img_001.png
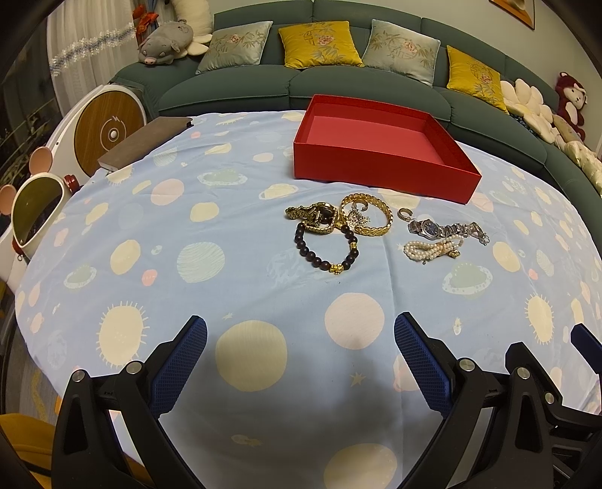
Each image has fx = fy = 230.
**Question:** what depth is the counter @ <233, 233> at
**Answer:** about 0.226 m

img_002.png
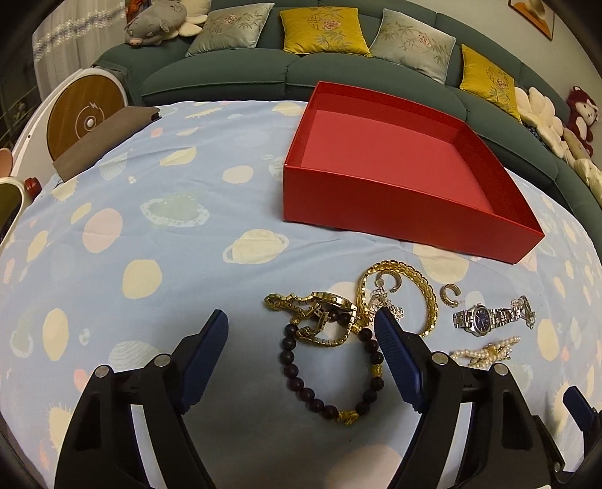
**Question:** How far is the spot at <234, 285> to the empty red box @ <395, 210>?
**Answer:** about 0.117 m

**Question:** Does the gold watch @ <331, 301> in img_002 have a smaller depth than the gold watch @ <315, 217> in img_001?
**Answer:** yes

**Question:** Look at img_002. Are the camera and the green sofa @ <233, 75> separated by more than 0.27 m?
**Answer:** yes

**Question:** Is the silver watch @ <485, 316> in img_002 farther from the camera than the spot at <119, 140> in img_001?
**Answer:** no

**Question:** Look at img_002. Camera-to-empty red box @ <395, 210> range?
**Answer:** about 0.148 m

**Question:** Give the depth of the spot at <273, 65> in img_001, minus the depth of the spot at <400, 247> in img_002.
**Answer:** 0.761 m

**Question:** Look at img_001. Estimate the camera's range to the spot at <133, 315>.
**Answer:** about 0.167 m

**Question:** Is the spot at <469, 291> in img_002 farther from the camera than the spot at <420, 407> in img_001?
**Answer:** yes

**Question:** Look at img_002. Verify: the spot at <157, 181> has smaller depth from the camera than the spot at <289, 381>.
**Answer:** no

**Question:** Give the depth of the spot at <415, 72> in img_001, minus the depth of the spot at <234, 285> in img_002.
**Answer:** 0.713 m

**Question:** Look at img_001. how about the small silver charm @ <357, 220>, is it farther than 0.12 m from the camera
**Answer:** yes

